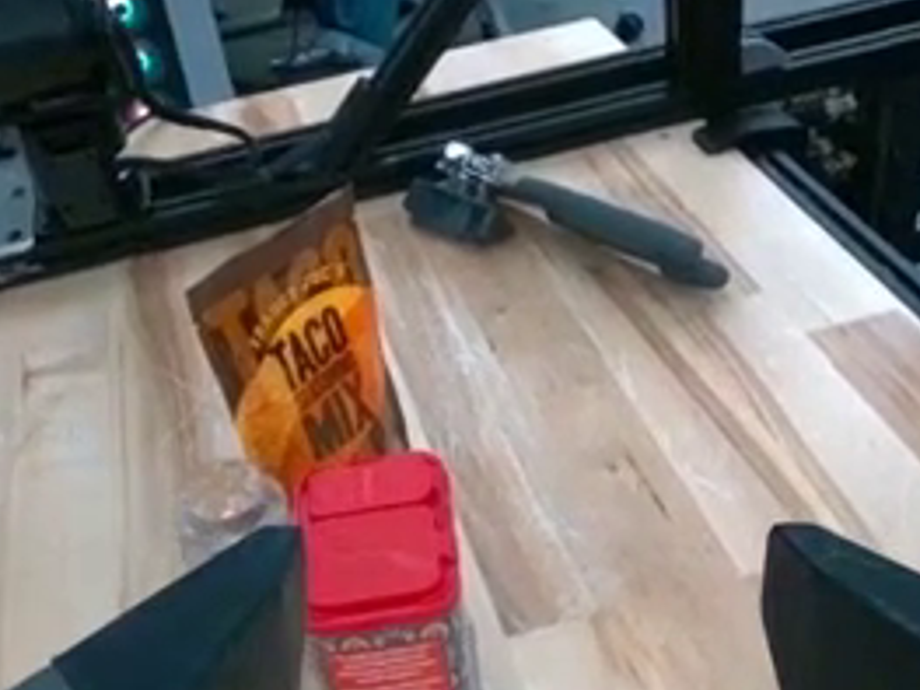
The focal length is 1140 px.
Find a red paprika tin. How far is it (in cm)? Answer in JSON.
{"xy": [390, 635], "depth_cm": 31.4}
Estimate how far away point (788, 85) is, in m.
0.68
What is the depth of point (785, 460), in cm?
44.8
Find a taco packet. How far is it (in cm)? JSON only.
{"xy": [281, 306], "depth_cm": 36.7}
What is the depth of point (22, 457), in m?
0.51
